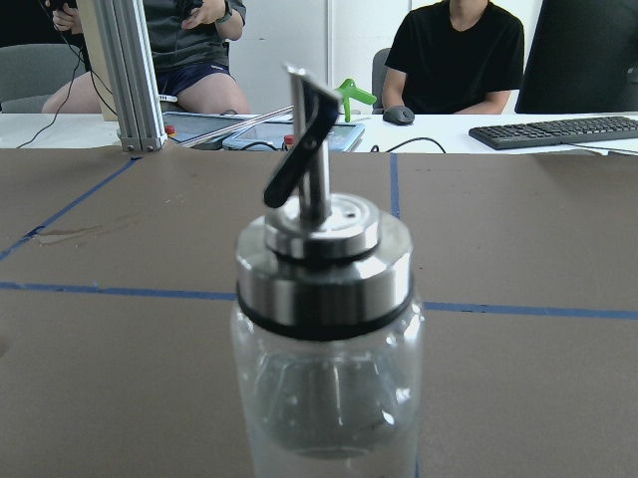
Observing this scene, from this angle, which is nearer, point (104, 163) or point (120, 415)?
point (120, 415)

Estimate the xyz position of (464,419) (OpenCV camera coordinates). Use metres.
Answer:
(0.086, 0.110, 0.277)

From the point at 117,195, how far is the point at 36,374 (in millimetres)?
327

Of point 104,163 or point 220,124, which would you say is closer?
point 104,163

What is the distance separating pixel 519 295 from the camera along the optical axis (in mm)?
388

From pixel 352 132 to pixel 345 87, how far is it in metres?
0.203

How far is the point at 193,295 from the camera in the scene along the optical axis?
15.70 inches

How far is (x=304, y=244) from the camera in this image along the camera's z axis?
0.116 metres

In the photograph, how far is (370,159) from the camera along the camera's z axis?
2.309 ft

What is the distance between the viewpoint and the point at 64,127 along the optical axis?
4.366ft

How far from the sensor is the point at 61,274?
1.418 feet

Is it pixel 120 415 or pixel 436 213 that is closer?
pixel 120 415

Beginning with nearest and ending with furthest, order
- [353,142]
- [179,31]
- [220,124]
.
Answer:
[353,142] → [220,124] → [179,31]

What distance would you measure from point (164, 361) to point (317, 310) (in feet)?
0.818

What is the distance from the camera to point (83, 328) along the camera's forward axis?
361 millimetres

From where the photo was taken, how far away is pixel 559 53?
28.87 inches

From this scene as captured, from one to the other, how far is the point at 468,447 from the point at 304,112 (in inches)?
8.93

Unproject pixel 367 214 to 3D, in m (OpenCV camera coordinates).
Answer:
(0.013, -0.006, 0.128)

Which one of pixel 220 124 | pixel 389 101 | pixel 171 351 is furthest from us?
pixel 389 101

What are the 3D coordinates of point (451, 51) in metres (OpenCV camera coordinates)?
(0.474, -0.676, 1.670)

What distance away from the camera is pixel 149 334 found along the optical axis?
35.3 cm

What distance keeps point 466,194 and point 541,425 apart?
1.157 feet
